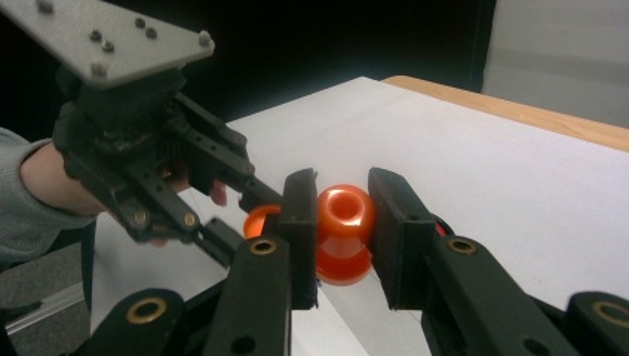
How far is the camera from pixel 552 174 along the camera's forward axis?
313 mm

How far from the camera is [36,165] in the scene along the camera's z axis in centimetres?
18.7

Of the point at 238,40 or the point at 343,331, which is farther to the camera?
the point at 238,40

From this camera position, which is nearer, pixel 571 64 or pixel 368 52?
pixel 368 52

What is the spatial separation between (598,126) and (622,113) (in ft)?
3.961

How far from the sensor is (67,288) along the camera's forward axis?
1137 mm

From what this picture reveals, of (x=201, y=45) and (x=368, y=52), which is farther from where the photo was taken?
(x=368, y=52)

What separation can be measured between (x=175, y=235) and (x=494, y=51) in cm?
175.6

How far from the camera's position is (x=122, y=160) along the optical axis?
0.163 m

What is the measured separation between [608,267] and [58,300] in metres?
1.439

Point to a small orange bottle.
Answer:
[343, 229]

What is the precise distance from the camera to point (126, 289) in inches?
10.62

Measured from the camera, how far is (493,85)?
1.592 metres

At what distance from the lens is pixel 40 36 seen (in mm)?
118

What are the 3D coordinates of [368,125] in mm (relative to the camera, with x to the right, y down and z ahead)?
(78, -75, 462)

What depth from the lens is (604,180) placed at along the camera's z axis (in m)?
0.295

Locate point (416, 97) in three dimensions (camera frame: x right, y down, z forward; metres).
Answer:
(0.165, -0.130, 0.521)

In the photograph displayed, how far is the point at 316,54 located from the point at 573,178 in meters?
0.663
